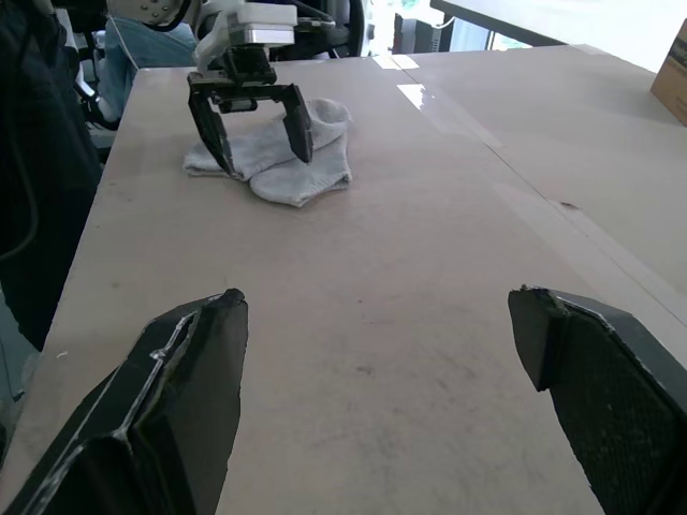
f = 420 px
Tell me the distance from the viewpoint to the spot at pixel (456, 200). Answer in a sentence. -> The spot at pixel (456, 200) has a depth from the camera of 0.359 m.
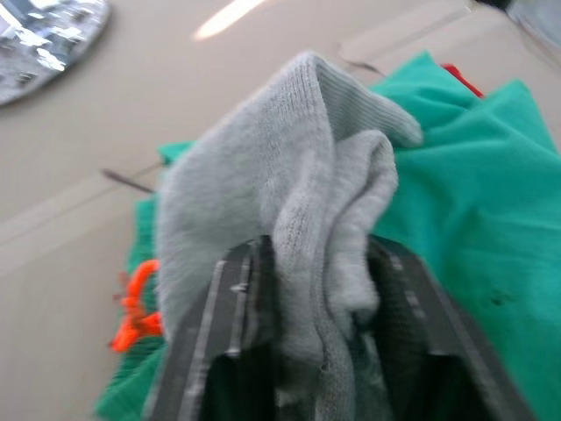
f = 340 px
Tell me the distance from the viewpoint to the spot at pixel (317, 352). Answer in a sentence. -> The spot at pixel (317, 352) has a depth from the camera of 0.072 m.
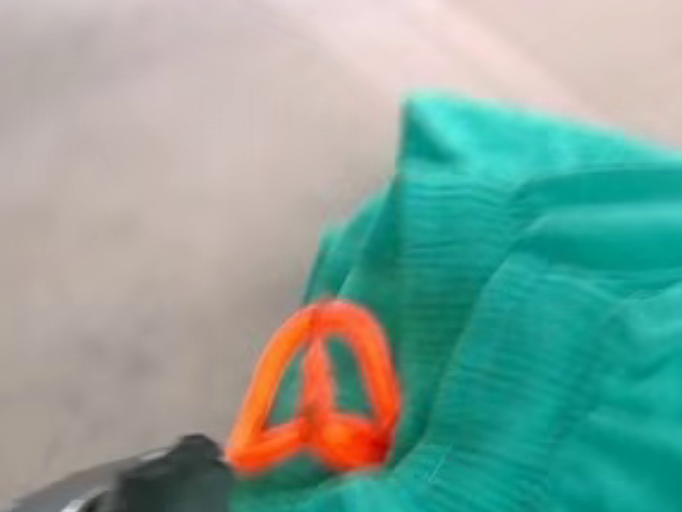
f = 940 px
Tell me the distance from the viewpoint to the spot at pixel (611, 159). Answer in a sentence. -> The spot at pixel (611, 159) has a depth from the camera of 0.224 m.
